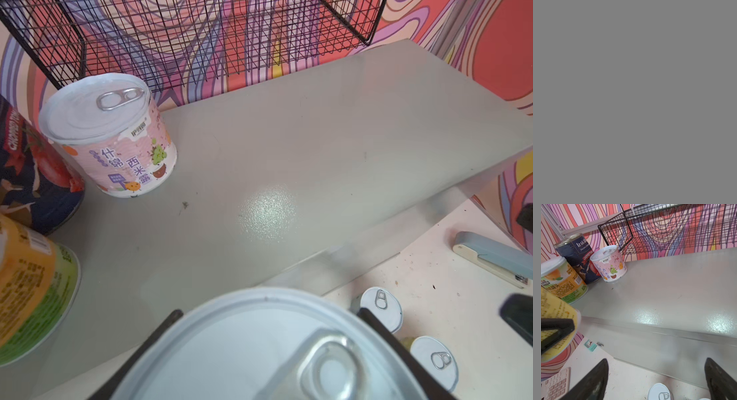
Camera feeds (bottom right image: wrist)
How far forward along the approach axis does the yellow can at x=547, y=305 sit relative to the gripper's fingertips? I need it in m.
That'd be 0.049 meters.
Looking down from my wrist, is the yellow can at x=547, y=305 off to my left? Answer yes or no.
Yes.
